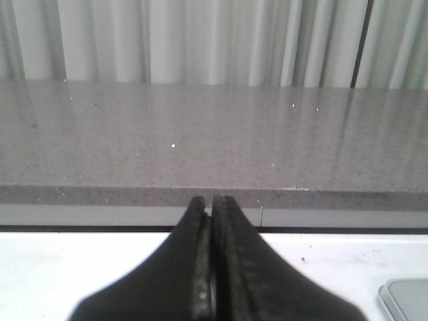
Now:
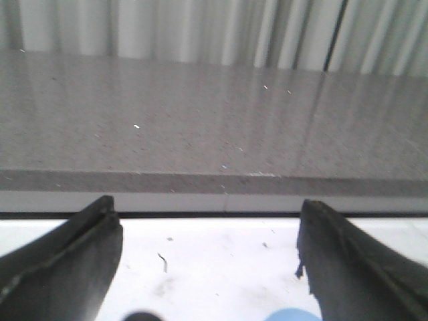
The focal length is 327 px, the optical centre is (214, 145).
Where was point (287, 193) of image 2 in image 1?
[322, 207]
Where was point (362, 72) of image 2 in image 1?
[391, 88]
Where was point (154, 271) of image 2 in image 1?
hidden
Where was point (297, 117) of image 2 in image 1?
[327, 133]
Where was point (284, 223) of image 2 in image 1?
[321, 238]
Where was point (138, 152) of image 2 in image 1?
[177, 169]
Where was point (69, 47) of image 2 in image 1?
[107, 75]
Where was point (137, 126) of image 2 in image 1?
[173, 145]
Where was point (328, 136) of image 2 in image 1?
[360, 150]
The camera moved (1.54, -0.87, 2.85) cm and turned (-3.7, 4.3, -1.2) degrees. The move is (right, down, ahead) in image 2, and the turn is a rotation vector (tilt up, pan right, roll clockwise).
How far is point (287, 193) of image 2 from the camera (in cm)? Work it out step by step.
Match in image 1: (322, 207)
Lens distortion: small
Without the rotation = (322, 207) rotated by (3.7, -4.3, 1.2) degrees = (293, 186)
Shift in y = 186 - 193 = -7 px, too small to triangulate
Depth by eye: about 54.0 cm
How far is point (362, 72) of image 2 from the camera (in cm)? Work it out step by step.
Match in image 1: (391, 88)
Lens distortion: small
Without the rotation = (391, 88) rotated by (3.7, -4.3, 1.2) degrees = (364, 72)
Shift in x = 364 - 362 = 2 px, too small to triangulate
Depth by eye: about 113.3 cm
